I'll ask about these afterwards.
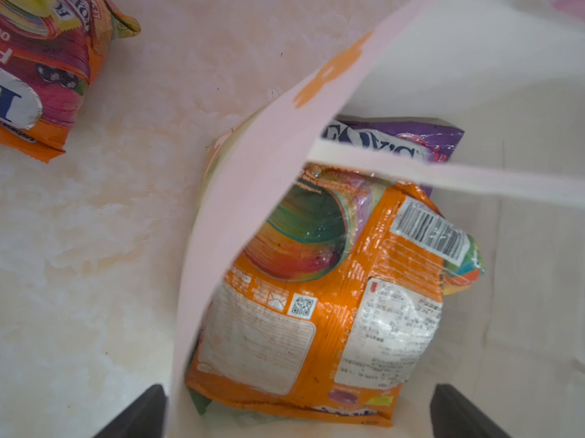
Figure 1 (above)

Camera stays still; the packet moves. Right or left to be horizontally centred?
Right
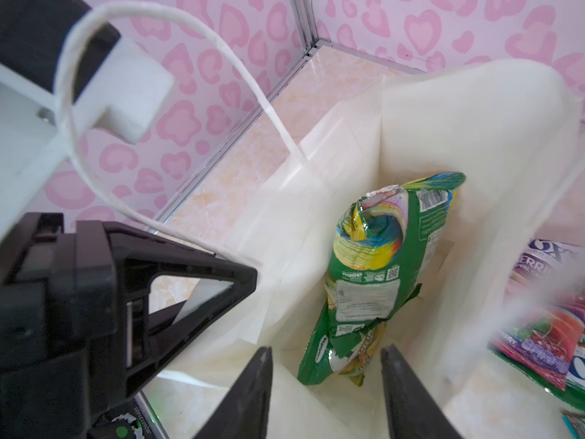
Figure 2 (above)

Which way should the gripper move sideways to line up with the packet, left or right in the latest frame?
Right
